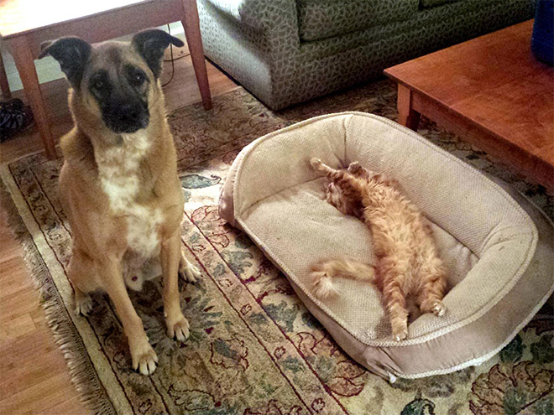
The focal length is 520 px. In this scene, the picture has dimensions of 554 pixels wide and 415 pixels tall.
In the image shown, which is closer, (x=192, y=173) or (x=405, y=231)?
(x=405, y=231)

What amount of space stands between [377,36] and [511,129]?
1.19m

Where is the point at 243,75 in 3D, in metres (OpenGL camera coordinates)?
(-0.17, 0.69, -2.75)

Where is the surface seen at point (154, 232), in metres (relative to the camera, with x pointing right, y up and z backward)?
(-0.33, -0.07, -1.40)

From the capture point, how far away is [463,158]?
2.24 meters

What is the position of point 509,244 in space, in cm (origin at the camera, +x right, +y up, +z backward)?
(68, -11, -153)

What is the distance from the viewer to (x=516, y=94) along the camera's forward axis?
180 cm

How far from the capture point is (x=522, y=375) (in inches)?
56.4

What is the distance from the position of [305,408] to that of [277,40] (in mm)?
1622

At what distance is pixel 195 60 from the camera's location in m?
2.52

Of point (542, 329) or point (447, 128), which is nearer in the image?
point (542, 329)

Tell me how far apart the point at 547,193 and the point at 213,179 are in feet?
4.39

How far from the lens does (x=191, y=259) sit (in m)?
1.88

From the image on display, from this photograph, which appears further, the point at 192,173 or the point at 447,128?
the point at 192,173

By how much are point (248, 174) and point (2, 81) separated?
1.83 metres

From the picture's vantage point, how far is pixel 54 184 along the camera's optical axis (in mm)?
2277

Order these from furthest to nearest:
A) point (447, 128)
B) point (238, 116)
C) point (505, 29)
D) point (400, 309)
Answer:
1. point (238, 116)
2. point (505, 29)
3. point (447, 128)
4. point (400, 309)

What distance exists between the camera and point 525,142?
1587 millimetres

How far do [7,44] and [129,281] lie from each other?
3.88 ft

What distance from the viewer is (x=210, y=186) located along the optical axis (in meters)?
2.21

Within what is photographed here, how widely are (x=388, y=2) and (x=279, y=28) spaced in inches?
23.5

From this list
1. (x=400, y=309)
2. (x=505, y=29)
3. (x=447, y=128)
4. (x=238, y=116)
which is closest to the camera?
(x=400, y=309)

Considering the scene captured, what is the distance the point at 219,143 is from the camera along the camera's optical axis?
2.46 m
